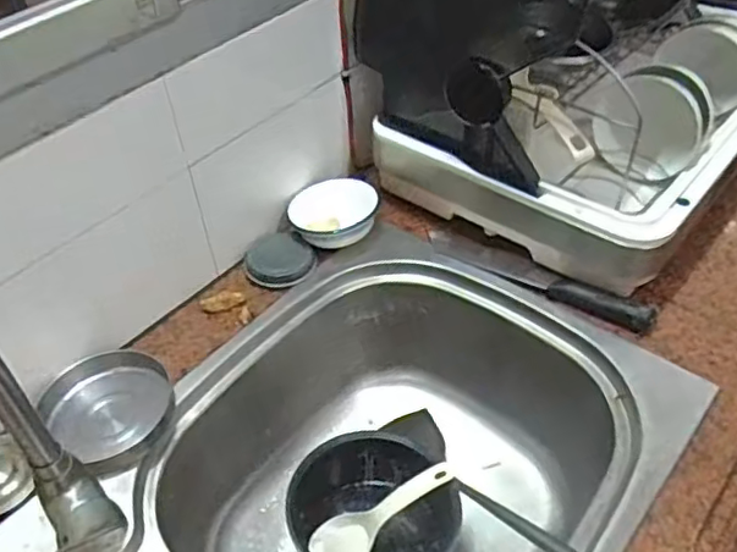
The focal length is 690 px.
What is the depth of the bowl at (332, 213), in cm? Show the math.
Opposite edges: (285, 212), (377, 212)
Actual size ≈ 11.4 cm
Size in pixels = 377 − 285 = 92 px
Distance = focal length × actual size / size in pixels = 690 × 11.4 / 92 = 85.5 cm
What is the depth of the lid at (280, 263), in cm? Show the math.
Opposite edges: (243, 259), (317, 259)
Actual size ≈ 8.7 cm
Size in pixels = 317 − 243 = 74 px
Distance = focal length × actual size / size in pixels = 690 × 8.7 / 74 = 81.1 cm
